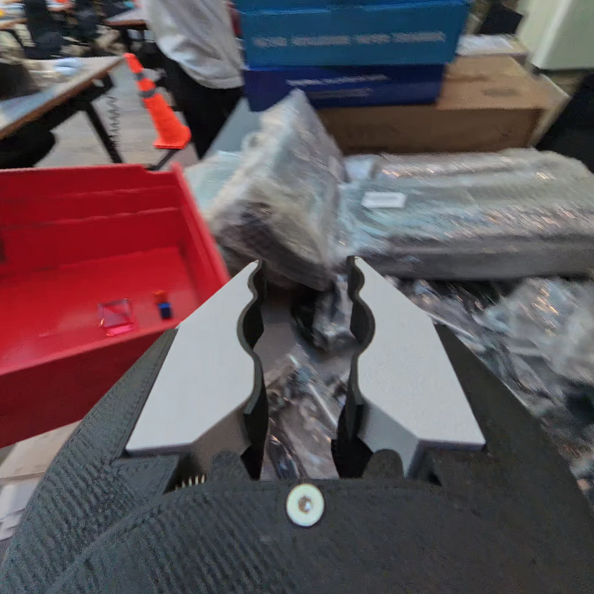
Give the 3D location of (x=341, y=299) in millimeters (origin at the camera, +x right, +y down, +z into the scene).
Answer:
(54, 2, 373)

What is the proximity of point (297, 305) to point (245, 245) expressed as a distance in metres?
0.113

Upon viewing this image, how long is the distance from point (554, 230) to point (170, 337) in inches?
15.34

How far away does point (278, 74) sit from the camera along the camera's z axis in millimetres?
533

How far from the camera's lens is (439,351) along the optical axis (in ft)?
0.274

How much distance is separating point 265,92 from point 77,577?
65.9cm

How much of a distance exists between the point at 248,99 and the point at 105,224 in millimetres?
390

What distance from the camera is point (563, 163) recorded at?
1.392 feet

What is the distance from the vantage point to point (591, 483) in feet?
0.755

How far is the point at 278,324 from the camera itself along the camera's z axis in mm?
430

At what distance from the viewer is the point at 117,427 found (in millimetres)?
69

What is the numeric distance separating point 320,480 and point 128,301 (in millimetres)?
323

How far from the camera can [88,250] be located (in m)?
0.349

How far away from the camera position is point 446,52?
1.497 ft

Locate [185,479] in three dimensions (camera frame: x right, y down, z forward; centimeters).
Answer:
(-2.2, 3.6, 6.4)

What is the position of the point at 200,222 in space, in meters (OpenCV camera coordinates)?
(-0.078, -0.062, 0.258)

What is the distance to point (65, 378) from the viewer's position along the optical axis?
19.3 cm

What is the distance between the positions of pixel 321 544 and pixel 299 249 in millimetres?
323
